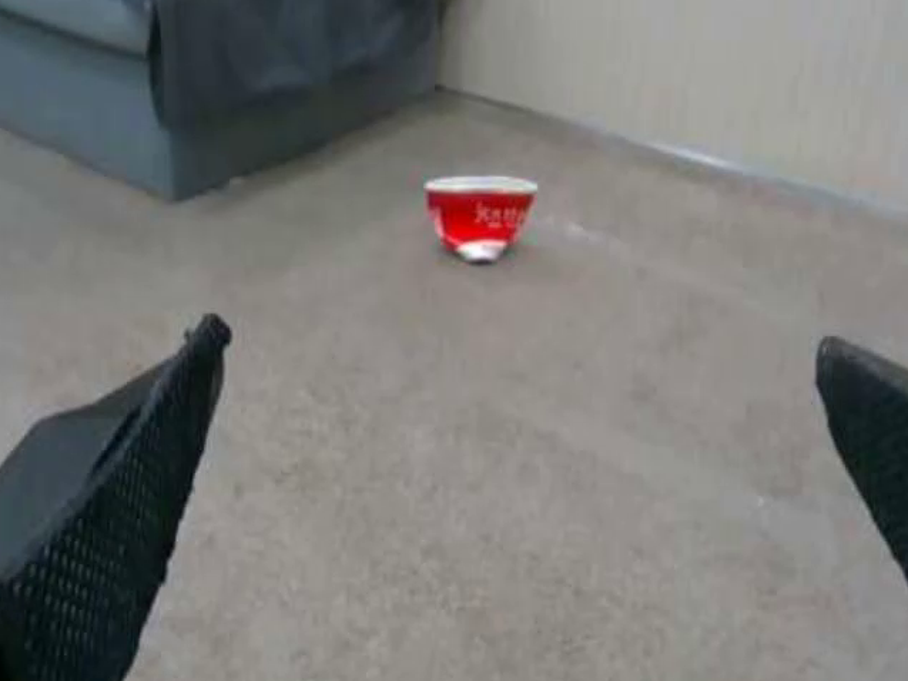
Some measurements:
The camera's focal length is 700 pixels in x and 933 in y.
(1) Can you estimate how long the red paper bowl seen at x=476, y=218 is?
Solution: 13.2 cm
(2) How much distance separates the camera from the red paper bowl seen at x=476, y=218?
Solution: 97.7 cm
